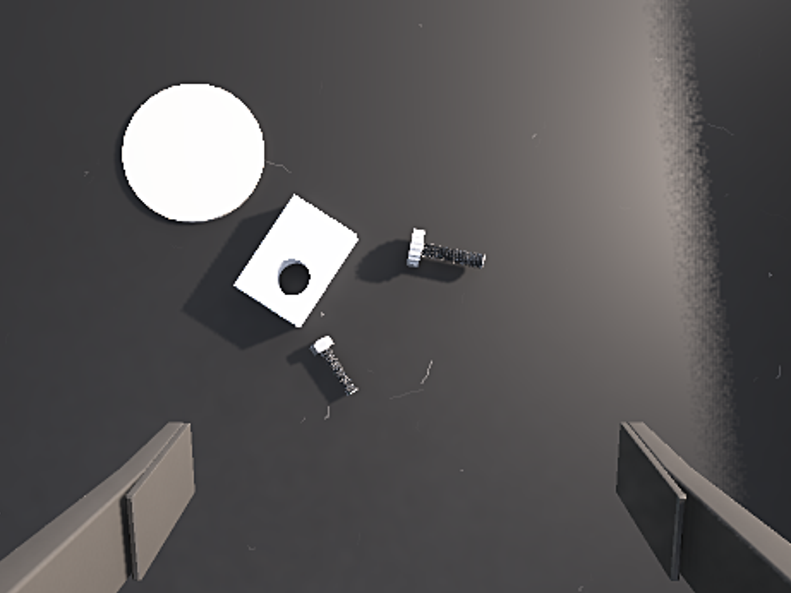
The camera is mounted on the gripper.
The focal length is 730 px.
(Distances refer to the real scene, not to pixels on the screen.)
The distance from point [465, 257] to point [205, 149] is 18.3 centimetres.
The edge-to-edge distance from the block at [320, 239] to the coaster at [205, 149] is 2.9 centimetres.
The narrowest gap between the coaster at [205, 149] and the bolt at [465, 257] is 10.7 centimetres.
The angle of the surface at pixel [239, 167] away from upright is 90 degrees.
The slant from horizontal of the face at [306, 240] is 0 degrees.
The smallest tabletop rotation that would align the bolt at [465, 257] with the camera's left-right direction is 11 degrees.
